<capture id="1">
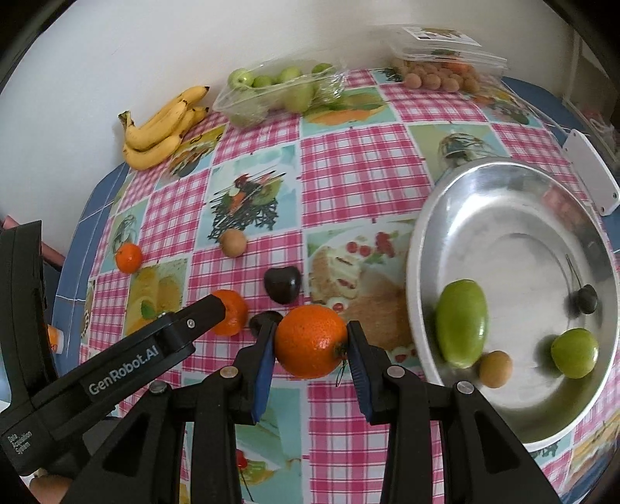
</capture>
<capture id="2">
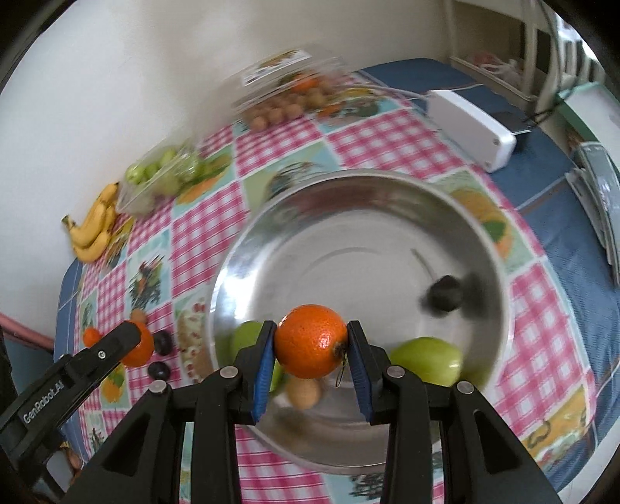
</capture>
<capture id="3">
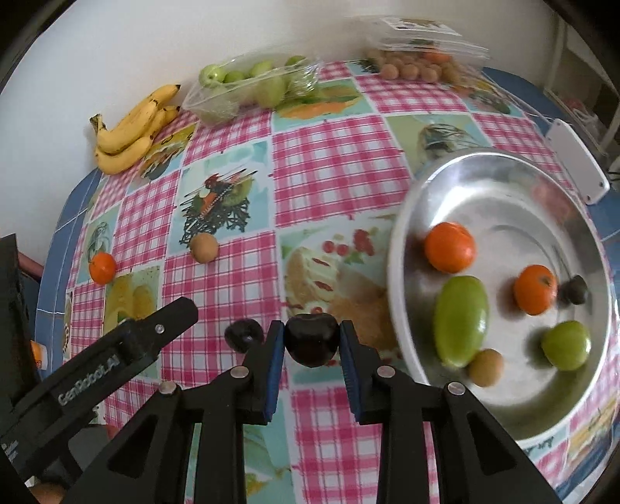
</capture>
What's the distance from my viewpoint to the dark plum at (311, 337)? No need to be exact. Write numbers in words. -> Eleven centimetres.
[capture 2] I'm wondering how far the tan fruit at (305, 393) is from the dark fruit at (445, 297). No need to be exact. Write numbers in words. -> Twelve centimetres.
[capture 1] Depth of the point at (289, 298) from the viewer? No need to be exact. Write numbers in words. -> Seventeen centimetres.
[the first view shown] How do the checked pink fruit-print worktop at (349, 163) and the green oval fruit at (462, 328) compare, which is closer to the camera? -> The green oval fruit.
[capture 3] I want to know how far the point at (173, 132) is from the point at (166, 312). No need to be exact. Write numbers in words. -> Thirty-five centimetres.
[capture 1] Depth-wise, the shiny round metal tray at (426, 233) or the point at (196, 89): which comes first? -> The shiny round metal tray at (426, 233).
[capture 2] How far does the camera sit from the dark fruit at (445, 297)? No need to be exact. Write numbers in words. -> Fourteen centimetres.
